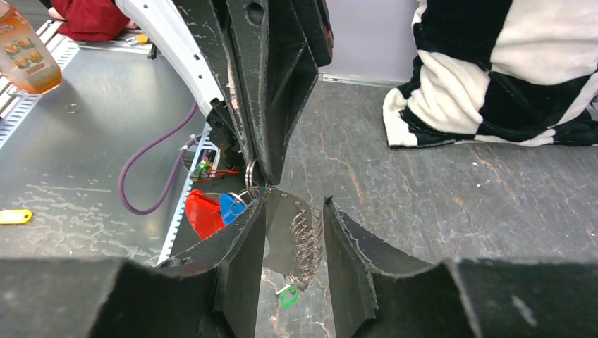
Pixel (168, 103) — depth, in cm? 60.7 cm
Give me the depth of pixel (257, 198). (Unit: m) 0.142 m
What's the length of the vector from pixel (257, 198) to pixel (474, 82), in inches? 19.3 in
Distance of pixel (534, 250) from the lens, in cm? 47.7 cm
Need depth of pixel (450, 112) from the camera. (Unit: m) 0.531 m
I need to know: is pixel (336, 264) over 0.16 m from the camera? no
